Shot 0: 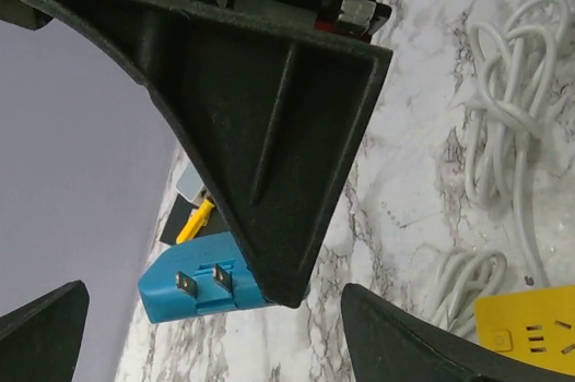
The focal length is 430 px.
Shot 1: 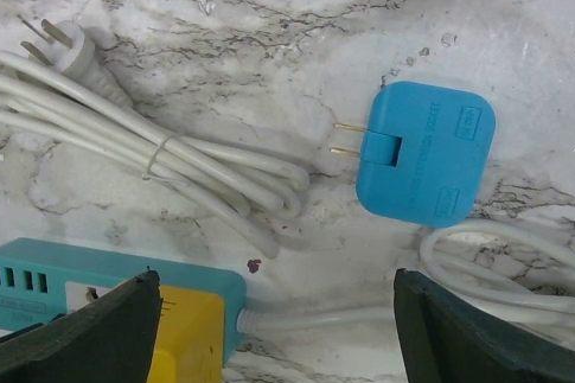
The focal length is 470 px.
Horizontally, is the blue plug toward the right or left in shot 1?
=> Right
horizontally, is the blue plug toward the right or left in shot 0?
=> Left
